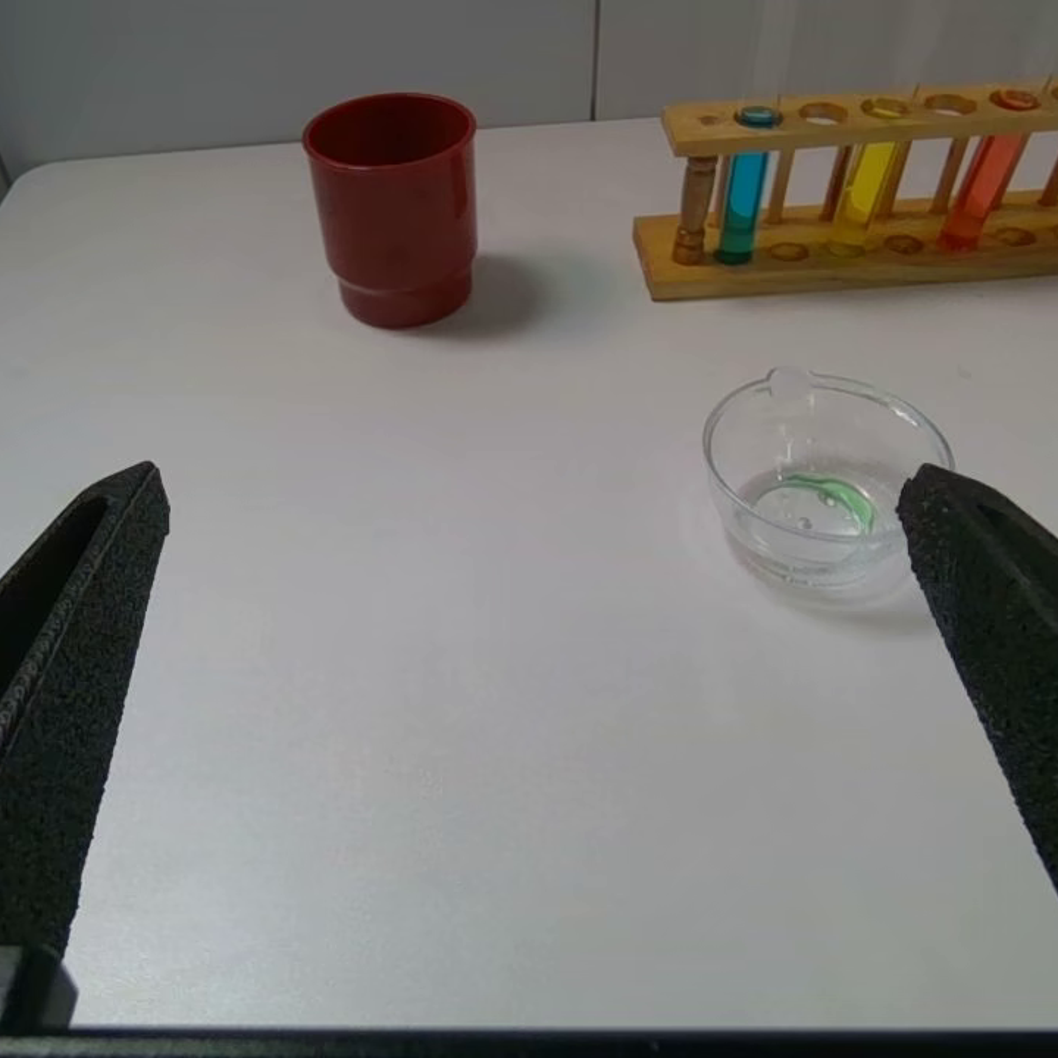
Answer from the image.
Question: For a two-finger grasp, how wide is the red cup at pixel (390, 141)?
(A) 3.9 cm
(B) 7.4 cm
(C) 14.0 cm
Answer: (B) 7.4 cm

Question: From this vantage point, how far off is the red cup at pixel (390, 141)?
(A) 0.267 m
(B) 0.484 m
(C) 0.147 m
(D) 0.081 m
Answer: (B) 0.484 m

